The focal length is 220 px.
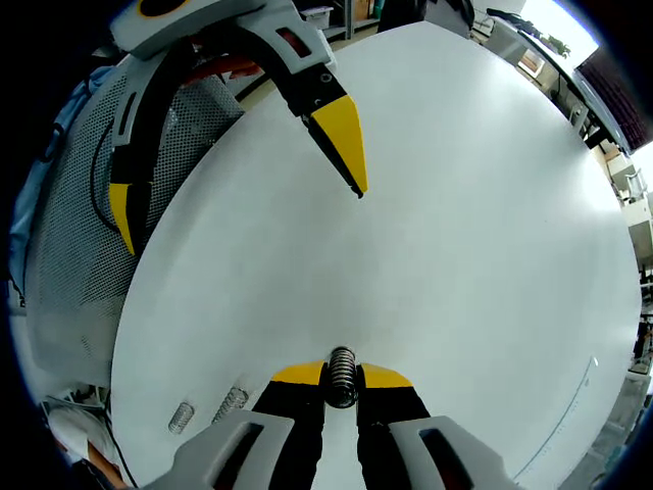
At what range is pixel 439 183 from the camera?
155 mm

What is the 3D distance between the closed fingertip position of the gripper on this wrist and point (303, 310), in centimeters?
4.3

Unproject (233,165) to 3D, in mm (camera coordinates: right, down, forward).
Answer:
(-91, -83, 162)

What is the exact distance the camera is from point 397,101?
0.549 ft

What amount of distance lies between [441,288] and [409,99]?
0.614 feet

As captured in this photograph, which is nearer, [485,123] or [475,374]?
[475,374]

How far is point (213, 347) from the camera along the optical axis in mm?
142

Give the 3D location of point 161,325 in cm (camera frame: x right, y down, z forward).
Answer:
(-16.2, 6.0, 14.5)

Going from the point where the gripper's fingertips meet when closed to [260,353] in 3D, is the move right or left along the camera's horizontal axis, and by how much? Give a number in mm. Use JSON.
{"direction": "left", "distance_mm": 60}

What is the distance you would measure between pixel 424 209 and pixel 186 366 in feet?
0.788

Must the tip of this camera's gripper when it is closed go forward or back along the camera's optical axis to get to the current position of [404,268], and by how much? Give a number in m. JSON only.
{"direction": "forward", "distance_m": 0.021}

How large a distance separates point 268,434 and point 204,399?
0.500ft

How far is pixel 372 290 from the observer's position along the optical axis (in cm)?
14.6

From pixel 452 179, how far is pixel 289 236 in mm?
141

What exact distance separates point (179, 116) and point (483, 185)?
1.007ft

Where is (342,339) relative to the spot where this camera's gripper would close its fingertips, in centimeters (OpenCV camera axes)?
(0.0, -0.8, 1.6)

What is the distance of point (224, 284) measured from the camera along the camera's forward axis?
14.9 cm

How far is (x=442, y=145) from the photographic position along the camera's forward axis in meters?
0.160

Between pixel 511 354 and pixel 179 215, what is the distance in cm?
32.9

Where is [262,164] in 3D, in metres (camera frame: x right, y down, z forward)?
(-0.062, -0.080, 0.161)

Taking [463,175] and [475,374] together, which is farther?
[463,175]

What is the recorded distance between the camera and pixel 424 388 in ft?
0.441

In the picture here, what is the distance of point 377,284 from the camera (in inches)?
5.74

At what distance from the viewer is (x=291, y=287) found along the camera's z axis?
0.483ft
